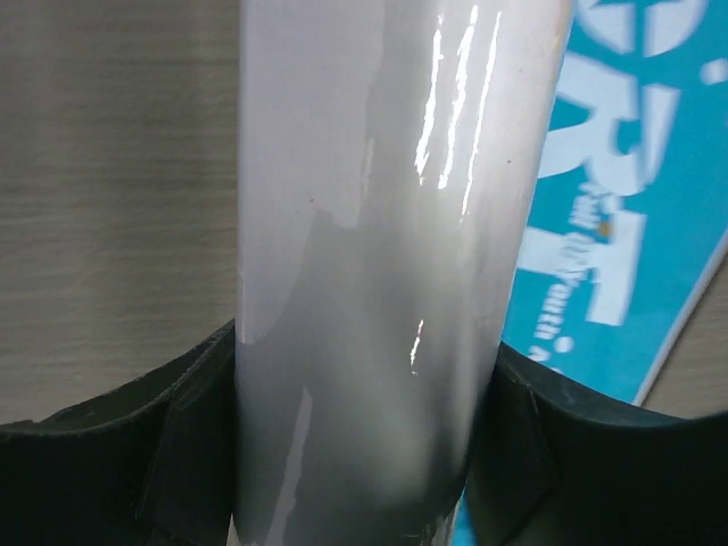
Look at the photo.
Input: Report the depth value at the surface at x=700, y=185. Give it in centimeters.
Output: ~32.0 centimeters
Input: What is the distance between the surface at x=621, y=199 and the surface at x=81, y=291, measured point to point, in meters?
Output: ~0.372 meters
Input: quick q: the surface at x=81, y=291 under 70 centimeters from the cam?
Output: yes
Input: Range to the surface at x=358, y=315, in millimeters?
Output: ~79 millimeters
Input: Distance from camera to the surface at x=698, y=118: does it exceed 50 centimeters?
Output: no
